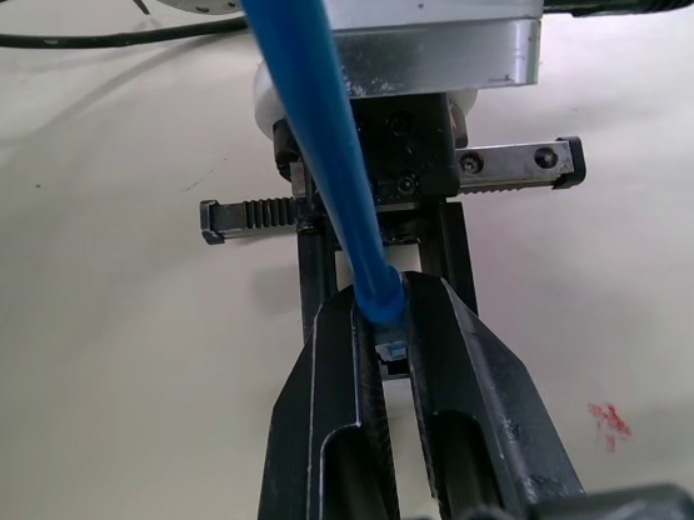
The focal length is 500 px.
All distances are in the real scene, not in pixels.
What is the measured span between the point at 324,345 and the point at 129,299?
111 mm

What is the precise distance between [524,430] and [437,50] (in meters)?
0.057

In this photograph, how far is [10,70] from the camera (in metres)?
0.201

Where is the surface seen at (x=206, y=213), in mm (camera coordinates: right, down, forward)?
(-41, -14, 144)

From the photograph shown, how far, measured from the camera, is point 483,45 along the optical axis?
0.079 m

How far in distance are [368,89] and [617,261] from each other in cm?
13.5

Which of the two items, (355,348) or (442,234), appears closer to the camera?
(355,348)

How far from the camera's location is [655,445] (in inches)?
5.76

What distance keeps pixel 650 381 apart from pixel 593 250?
0.154ft

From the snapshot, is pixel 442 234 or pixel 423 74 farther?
pixel 442 234

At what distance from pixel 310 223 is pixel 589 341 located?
102 millimetres

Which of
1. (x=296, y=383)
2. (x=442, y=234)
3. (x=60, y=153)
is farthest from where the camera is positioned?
(x=60, y=153)

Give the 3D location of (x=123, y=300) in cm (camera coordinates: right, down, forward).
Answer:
(-7.5, 1.4, 16.3)

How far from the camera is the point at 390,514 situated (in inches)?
2.54

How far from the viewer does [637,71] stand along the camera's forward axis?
220 mm

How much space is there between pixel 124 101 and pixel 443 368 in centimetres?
18.3

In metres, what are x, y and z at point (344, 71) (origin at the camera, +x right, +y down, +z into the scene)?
(0.000, -0.028, 0.073)

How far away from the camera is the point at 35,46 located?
0.678 feet

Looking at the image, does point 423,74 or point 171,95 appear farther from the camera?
point 171,95

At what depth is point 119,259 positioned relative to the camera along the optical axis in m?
0.169

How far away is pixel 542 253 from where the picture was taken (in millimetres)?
171

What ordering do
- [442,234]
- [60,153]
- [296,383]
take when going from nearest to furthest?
[296,383] < [442,234] < [60,153]

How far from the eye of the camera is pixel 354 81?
0.248 ft
